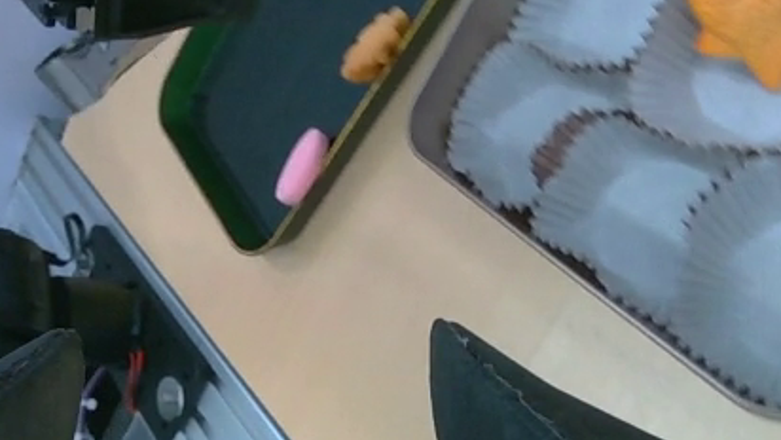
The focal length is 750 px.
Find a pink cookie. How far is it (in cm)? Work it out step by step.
Location: (304, 164)
Endpoints: (284, 204), (320, 131)
Span in the image = sqrt((320 - 284)**2 + (204 - 131)**2) = 81 px
Real span ~ 4.4 cm
Distance from the camera = focal length * real span / span in the image = 750 * 4.4 / 81 = 40.7 cm
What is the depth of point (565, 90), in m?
0.295
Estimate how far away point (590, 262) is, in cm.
27.4
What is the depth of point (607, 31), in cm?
29.4
